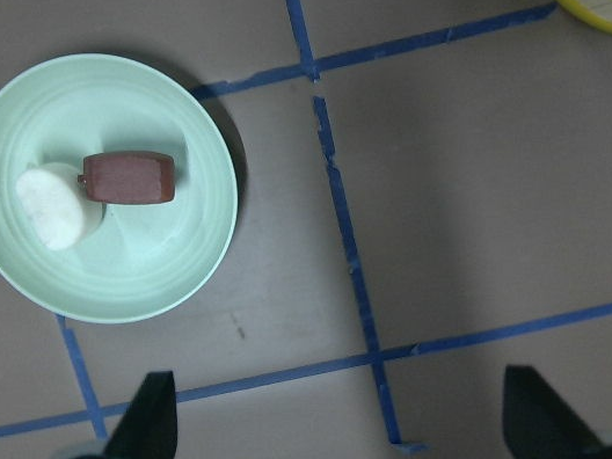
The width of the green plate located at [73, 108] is 20.1 centimetres.
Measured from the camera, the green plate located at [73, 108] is 40.2 centimetres away.
